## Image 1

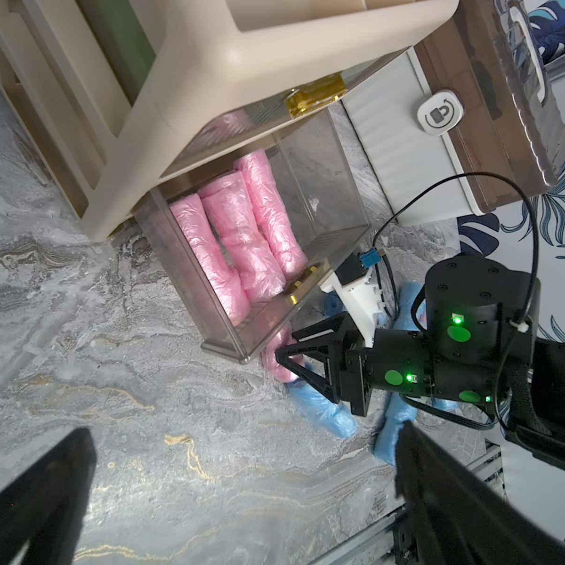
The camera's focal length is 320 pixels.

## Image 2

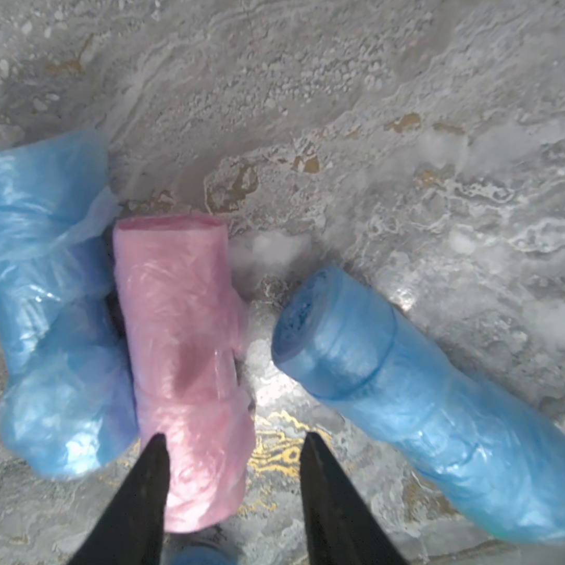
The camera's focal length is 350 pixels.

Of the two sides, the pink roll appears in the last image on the left.
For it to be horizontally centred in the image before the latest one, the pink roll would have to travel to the right.
